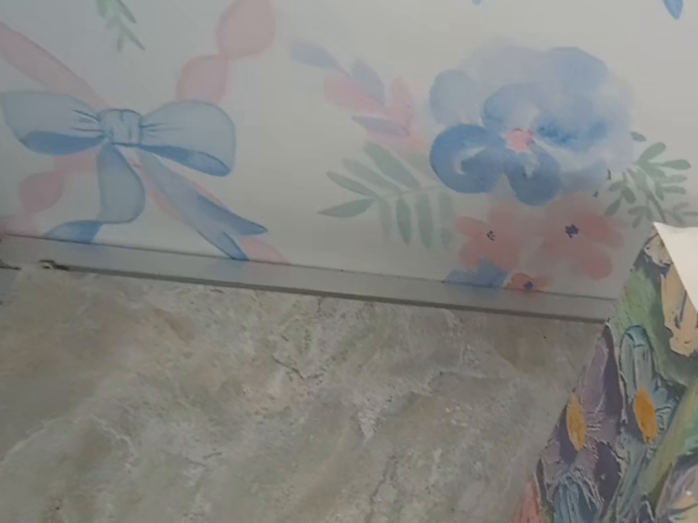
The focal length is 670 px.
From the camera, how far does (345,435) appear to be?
0.484 m

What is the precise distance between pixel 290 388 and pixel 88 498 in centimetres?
12.4

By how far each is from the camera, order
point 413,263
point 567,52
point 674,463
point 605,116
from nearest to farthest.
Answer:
1. point 674,463
2. point 567,52
3. point 605,116
4. point 413,263

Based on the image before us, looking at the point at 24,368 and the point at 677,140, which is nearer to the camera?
the point at 677,140

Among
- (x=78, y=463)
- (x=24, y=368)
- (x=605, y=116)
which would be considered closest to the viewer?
(x=605, y=116)

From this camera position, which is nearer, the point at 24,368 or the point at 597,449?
the point at 597,449

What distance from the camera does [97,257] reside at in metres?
0.592

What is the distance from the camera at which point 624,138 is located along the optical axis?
0.459 meters

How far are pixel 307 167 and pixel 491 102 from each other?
14.5cm

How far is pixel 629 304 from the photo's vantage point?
0.261m

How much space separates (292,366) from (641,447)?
1.005 ft

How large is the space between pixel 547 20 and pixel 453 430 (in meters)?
0.273

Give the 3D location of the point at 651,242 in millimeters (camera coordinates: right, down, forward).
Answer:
(117, -6, 241)

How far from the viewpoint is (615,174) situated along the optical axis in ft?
1.587

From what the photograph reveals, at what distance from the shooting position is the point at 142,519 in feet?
1.495

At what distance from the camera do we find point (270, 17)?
444mm

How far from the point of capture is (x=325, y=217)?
0.556 m

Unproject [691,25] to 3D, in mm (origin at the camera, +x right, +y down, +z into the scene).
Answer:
(221, -146, 389)

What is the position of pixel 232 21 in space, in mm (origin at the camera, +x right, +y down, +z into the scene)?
(-65, -140, 450)

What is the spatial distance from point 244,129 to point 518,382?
263 mm

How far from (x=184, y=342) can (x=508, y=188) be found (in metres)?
0.251

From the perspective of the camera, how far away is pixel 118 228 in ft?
1.945
